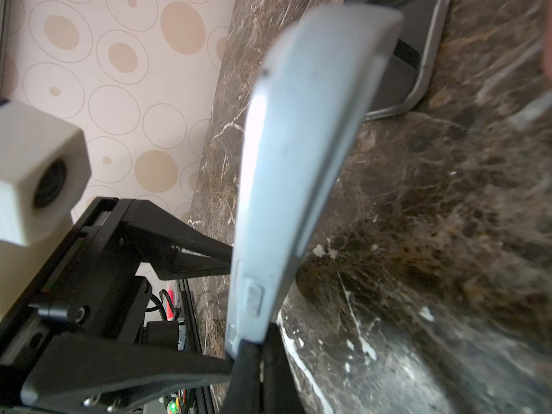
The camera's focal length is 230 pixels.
is the point at (58,141) closer than 2.2 inches to the camera
Write 1 for yes and 0 for no. 0
What is the Euclidean distance between the point at (110,281) and the point at (533,319)? Use a full sentence. The real-world distance between the point at (110,281) and the point at (533,319) is approximately 6.9 inches.
Along the viewing direction, how far away is the point at (533,319)? Use a full sentence. Measured from the camera, the point at (533,319) is 2.8 inches away.
